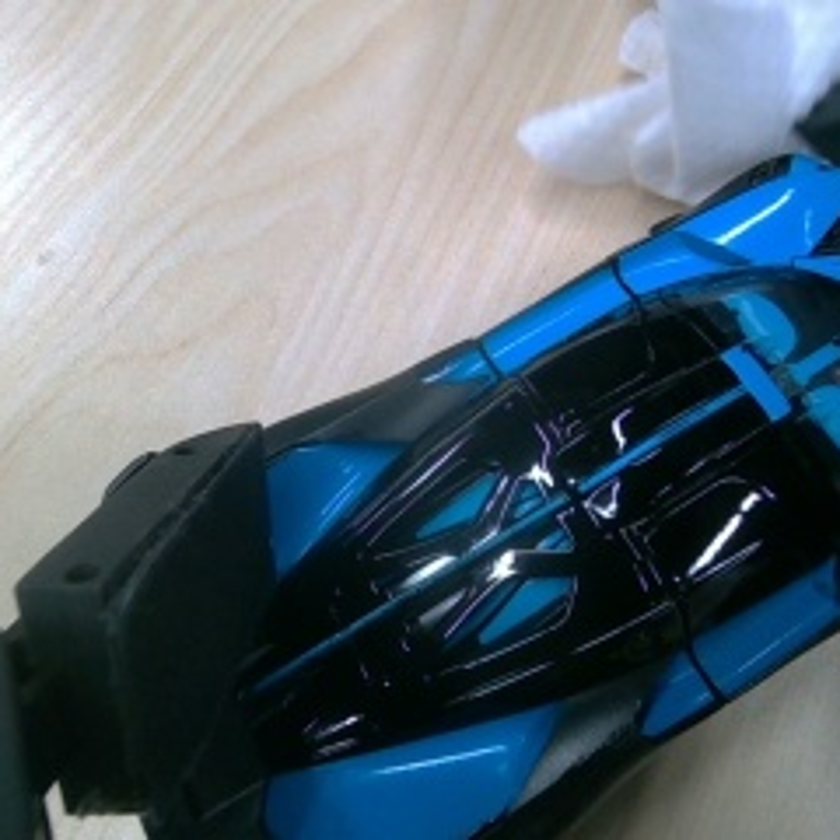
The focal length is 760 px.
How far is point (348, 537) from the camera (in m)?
0.10
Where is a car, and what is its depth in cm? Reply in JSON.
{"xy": [558, 509], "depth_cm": 9.5}
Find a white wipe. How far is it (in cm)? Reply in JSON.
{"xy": [736, 61], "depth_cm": 12.8}
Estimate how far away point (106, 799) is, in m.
0.06
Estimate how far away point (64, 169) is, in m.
0.16
